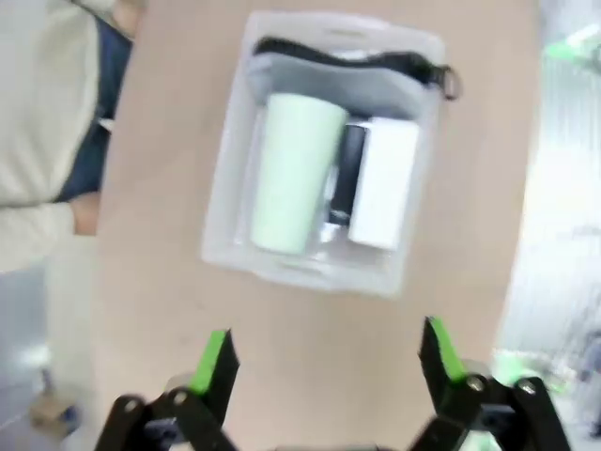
**Question:** Any idea how far the cup at (292, 173) is from the box at (385, 183)? Answer in meters.
**Answer:** 0.096

**Question:** How long would a straight line from the black stapler at (349, 173) to the surface at (23, 192) be? Answer in meters.
**Answer:** 0.458

**Question:** Quick one: depth of the black stapler at (349, 173)? Answer in meters.
**Answer:** 0.355

**Question:** camera to the box at (385, 183) distance pls
Answer in meters.
**Answer:** 0.336

